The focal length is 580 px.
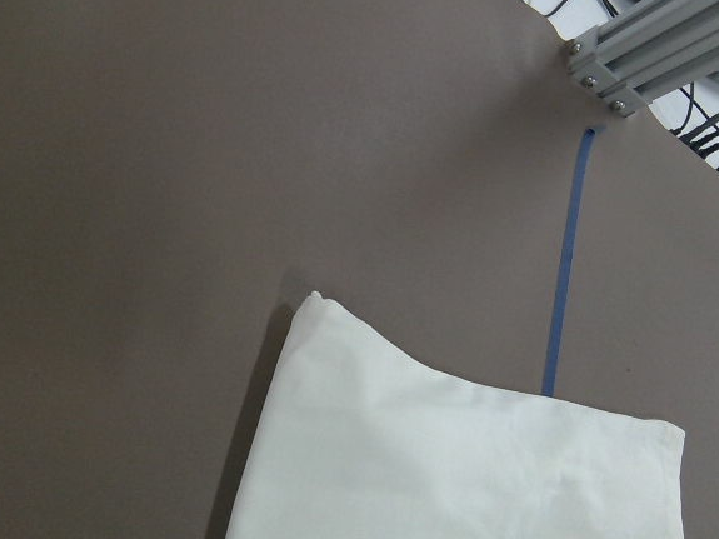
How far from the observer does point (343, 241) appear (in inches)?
11.81

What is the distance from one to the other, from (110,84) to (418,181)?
167 mm

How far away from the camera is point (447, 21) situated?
1.226 ft

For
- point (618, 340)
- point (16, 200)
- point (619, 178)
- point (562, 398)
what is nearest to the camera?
point (16, 200)

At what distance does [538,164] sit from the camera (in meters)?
0.392

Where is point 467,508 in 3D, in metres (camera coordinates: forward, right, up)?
(0.305, 0.056, -0.125)

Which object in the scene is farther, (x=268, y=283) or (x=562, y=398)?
(x=562, y=398)

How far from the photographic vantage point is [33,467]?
8.24 inches

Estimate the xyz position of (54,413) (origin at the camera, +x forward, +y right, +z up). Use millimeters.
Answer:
(216, -115, -54)

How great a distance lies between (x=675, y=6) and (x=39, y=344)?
0.392 m

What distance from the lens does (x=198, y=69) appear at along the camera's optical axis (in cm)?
27.7

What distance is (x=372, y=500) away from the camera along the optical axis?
0.277 metres

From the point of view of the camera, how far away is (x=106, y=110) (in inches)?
9.84

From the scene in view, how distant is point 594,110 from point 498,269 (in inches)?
6.68

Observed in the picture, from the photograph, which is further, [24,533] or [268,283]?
[268,283]

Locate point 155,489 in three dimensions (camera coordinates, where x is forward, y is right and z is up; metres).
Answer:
(0.229, -0.081, -0.088)

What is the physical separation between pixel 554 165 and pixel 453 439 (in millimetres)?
203

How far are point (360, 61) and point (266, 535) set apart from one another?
24.9cm

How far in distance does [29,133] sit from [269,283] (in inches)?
4.62

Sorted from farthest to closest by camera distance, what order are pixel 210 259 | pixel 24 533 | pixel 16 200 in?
pixel 210 259
pixel 16 200
pixel 24 533

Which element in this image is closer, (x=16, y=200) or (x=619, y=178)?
(x=16, y=200)

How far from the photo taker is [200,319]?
0.829 ft

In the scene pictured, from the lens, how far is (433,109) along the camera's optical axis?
352mm
